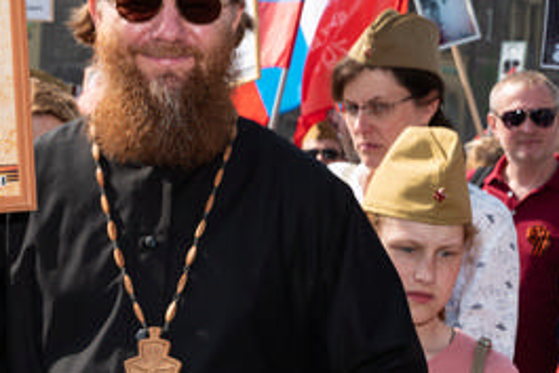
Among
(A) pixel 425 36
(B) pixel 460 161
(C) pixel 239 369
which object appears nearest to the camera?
(C) pixel 239 369

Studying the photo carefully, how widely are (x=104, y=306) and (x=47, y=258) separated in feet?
0.50

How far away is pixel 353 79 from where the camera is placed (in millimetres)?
4825

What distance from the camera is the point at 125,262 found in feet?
8.23

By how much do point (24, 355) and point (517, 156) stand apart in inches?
155

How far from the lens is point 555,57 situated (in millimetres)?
6410

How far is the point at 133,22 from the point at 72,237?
0.44m

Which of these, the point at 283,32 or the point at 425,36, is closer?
the point at 425,36

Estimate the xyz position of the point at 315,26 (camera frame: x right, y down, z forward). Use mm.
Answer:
(200, -911, 7991)

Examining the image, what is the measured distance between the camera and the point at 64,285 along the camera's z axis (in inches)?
98.3

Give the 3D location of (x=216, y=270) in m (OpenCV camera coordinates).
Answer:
(-0.11, 0.15, 2.49)

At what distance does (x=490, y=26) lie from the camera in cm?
5437

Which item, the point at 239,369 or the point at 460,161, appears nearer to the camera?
the point at 239,369

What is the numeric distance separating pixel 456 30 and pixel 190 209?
28.0 ft

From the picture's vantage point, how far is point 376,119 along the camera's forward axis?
477 centimetres

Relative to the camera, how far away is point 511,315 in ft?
14.1

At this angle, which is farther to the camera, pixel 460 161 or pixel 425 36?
pixel 425 36

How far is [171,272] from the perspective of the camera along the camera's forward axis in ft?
8.21

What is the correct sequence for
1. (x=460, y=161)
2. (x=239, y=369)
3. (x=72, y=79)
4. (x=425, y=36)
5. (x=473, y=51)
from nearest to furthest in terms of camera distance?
(x=239, y=369) → (x=460, y=161) → (x=425, y=36) → (x=72, y=79) → (x=473, y=51)

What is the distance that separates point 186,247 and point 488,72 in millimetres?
51060

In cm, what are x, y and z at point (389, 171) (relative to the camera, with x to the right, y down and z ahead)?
(27, -4, 351)

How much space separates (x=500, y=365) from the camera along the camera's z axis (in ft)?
10.9

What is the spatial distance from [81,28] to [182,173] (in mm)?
493
